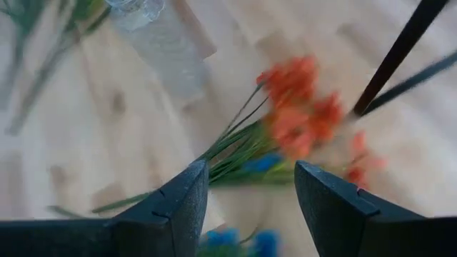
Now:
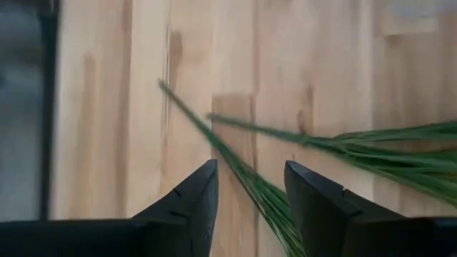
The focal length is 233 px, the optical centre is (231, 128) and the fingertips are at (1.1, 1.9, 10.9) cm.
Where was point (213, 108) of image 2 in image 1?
[94, 204]
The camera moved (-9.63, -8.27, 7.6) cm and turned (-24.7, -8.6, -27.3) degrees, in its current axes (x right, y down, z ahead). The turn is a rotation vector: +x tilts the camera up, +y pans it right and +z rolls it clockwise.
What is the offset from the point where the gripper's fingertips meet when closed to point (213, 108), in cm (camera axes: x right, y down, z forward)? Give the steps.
Same point in image 1: (94, 204)
Lens distortion: small
Corrected for the turn = (94, 204) rotated by (24.7, 8.6, 27.3) degrees = (141, 44)
Disparity in x = 141 - 213 = -72 px
Pixels from centre = 141 - 231 = -90 px
Depth = (focal length * move right - pixels from centre * move ahead) / disparity = (233 * (-9.63) - (-90) * 7.6) / (-72) = (-2243.79 - (-684)) / (-72) = -1559.79 / (-72) = 21.7 cm
Right of the camera = (x - centre x) * depth / focal length = (213 - 231) * 21.7 / 233 = -1.7 cm
Down from the camera = (y - centre y) * depth / focal length = (108 - 128) * 21.7 / 233 = -1.9 cm
Offset = (right, down, depth) - fingertips = (-1.7, -1.9, 21.7) - (1.1, 1.9, 10.9) = (-2.8, -3.8, 10.8) cm
Between the fingers? no
